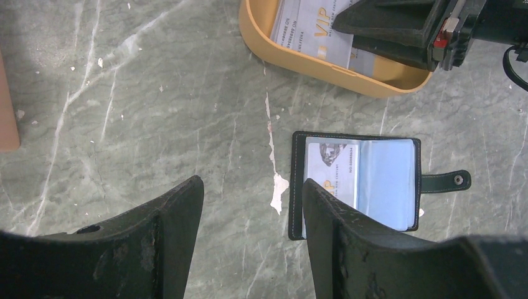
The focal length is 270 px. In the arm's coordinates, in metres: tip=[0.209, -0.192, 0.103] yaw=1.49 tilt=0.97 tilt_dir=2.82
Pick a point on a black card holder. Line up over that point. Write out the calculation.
Black card holder: pixel (449, 182)
Where the gripper would land: (221, 174)
Gap right in the picture ~ 0.272 m
Gap up in the picture ~ -0.010 m
Picture right, in the arm's axes = (cos(yaw), sin(yaw)) = (cos(1.49), sin(1.49)) = (0.081, 0.997)
Picture up, in the arm's axes = (-sin(yaw), cos(yaw)) = (-0.997, 0.081)
Move = gap right * picture right + gap up * picture up = 0.272 * (0.081, 0.997) + (-0.010) * (-0.997, 0.081) = (0.032, 0.270) m
Target = tip + move = (0.209, -0.192) + (0.032, 0.270) = (0.241, 0.078) m
Length of the move = sqrt(0.032**2 + 0.270**2) = 0.272 m
Lined up before moving (within 0.02 m)? 0.272 >= 0.02, so no
